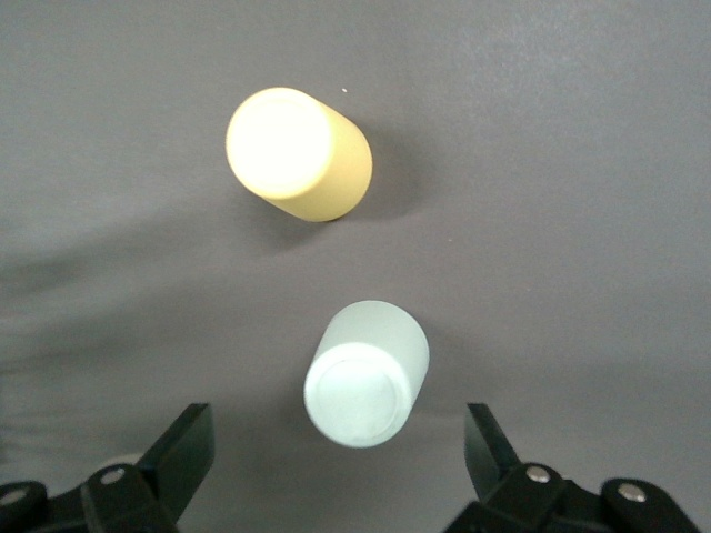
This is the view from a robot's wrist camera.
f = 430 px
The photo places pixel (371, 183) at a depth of 29.6 cm.
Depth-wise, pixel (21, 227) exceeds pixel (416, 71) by 4.5 cm.
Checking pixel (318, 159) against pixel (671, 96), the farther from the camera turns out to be pixel (671, 96).
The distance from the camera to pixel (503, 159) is 28.3 cm.
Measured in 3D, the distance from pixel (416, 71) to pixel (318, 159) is 11.9 cm.
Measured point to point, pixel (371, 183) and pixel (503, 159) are 8.9 cm apart.
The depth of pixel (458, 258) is 29.2 cm.
